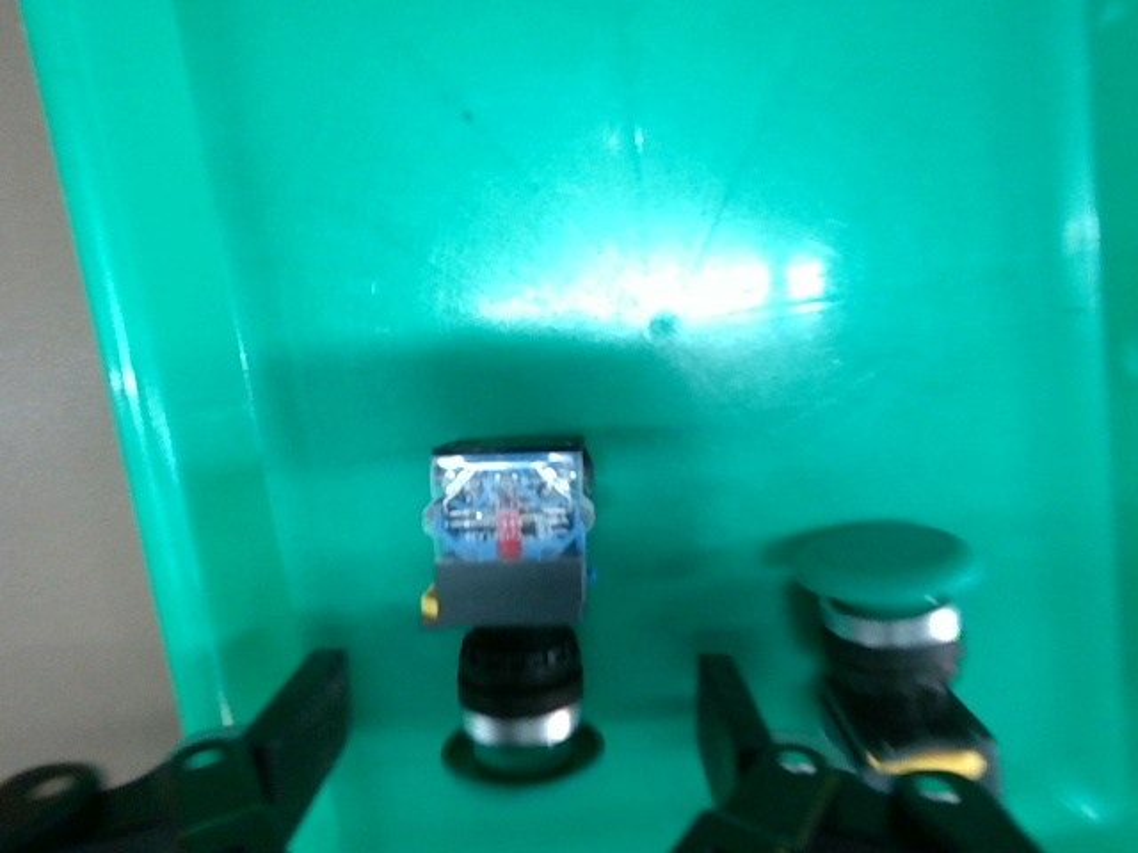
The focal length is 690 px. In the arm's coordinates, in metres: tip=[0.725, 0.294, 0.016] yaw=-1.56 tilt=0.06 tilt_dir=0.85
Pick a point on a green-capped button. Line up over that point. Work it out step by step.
Green-capped button: pixel (507, 589)
Going straight down, the gripper lands at: (528, 679)
Error right in the image ≈ -0.003 m
Error up in the image ≈ 0.026 m
Image right, in the arm's axes = (cos(yaw), sin(yaw)) = (cos(-1.56), sin(-1.56)) = (0.011, -1.000)
Image up, in the arm's axes = (-sin(yaw), cos(yaw)) = (1.000, 0.011)
Move = error right · image right + error up · image up = -0.003 · (0.011, -1.000) + 0.026 · (1.000, 0.011) = (0.026, 0.003) m
New position = tip + move = (0.725, 0.294) + (0.026, 0.003) = (0.751, 0.297) m
Distance to move = √(0.026² + 0.003²) = 0.026 m
Lined up already (within 0.02 m)? 0.026 ≥ 0.02, so no
